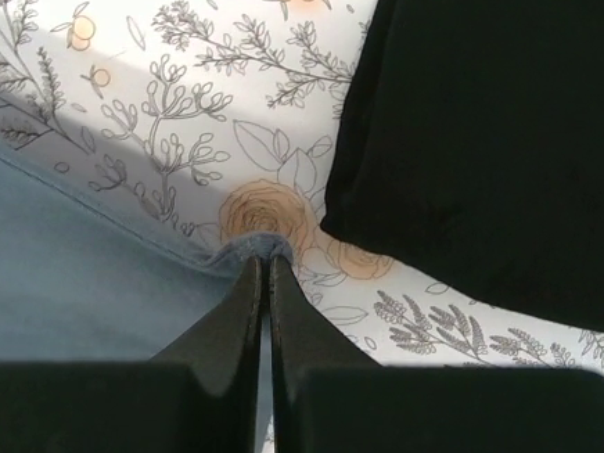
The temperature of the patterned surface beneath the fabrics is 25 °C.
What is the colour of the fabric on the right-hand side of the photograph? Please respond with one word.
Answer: Black
Give the depth of pixel (110, 118) relative to the camera. Report lengths in cm.
Answer: 21.6 centimetres
Camera distance of pixel (504, 151)? Report lengths in cm.
Answer: 19.5 centimetres
If I'm looking through this camera, how far away is pixel (542, 333)? Report lengths in cm.
Answer: 23.0 centimetres
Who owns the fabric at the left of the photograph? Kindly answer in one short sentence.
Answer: The owner of the fabric cannot be determined from the photograph.
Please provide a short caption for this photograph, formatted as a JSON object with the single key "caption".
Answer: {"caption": "A gripper above two pieces of fabric on a surface with a botanical print"}
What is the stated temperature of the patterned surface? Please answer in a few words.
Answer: 25 °C
Is it more than 40 centimetres from the camera to the black t-shirt located at (549, 68)? Reply YES or NO.
Answer: NO
